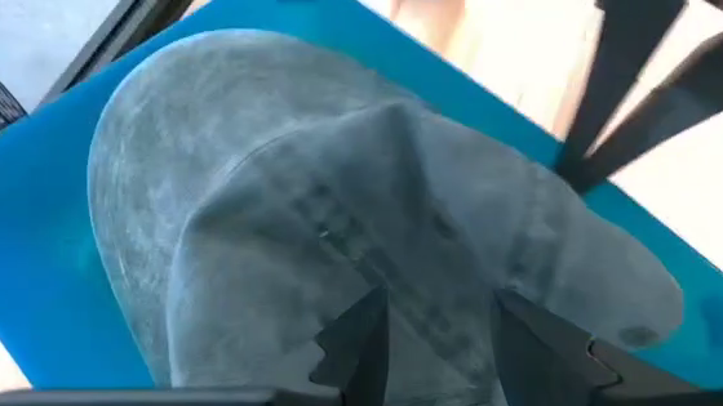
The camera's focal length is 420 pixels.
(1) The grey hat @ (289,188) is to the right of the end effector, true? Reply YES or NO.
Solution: NO
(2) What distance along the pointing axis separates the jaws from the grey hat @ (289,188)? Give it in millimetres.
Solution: Around 51 mm to go.
